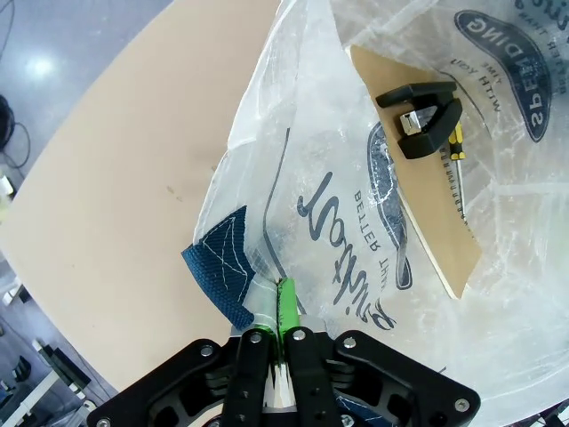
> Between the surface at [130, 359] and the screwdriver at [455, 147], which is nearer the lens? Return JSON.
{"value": "screwdriver at [455, 147]"}
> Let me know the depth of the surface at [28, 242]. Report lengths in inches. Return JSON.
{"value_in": 15}
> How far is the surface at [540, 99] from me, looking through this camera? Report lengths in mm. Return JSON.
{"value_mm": 194}
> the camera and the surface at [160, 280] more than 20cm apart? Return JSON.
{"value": true}
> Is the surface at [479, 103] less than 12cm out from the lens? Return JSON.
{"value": false}
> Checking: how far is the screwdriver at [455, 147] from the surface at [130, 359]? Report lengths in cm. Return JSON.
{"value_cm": 50}
